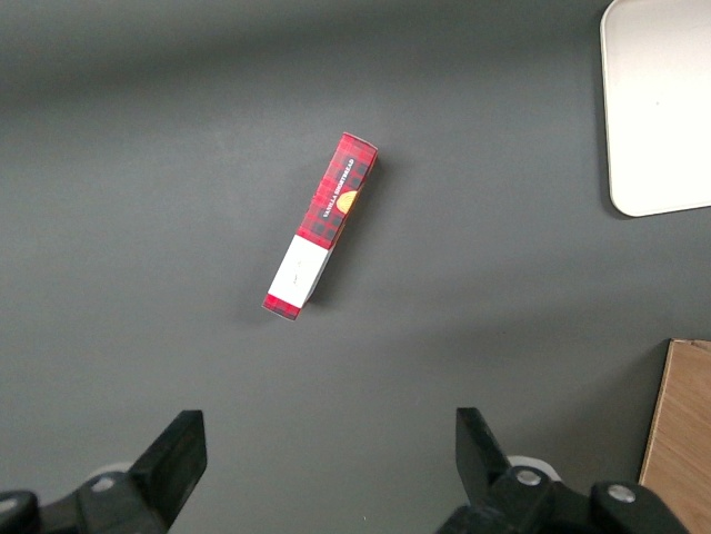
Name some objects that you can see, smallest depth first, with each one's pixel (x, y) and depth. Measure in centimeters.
red plaid box: [319, 231], 45.5 cm
white tray: [657, 53], 49.7 cm

